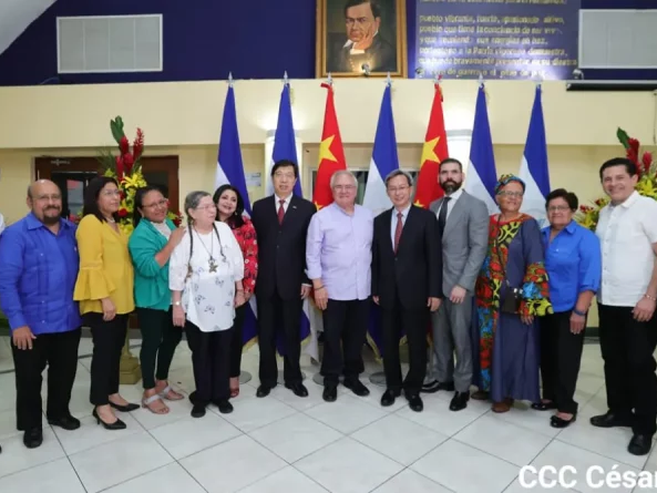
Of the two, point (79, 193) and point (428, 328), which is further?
point (79, 193)

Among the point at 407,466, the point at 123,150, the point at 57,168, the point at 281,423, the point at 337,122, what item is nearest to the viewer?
the point at 407,466

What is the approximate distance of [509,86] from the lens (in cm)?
404

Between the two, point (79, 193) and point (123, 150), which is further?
point (79, 193)

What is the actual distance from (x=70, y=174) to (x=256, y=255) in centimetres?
316

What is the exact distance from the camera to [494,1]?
4217mm

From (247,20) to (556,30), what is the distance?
3.16 metres

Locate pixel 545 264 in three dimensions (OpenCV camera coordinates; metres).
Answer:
(1.30, 0.11, 2.52)

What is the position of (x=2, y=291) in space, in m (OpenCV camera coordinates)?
(-1.62, 0.23, 2.03)

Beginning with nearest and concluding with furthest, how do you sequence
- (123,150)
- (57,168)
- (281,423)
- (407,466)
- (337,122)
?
(407,466) → (281,423) → (123,150) → (337,122) → (57,168)

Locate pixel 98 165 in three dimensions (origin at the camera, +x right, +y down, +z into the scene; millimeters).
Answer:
(-2585, -905, 4600)

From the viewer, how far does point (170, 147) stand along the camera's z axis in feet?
14.5

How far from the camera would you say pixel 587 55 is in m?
4.32

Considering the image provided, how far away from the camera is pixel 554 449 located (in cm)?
232

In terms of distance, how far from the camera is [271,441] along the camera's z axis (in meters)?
2.33

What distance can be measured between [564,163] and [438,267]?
2.80 meters

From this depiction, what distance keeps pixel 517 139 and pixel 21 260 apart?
13.4 ft

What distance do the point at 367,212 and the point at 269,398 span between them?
147 centimetres

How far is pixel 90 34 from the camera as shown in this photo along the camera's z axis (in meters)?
4.39

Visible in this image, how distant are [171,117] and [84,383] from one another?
2534 millimetres

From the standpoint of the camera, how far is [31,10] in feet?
14.1

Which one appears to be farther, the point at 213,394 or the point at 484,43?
the point at 484,43

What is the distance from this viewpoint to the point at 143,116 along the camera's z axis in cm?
409
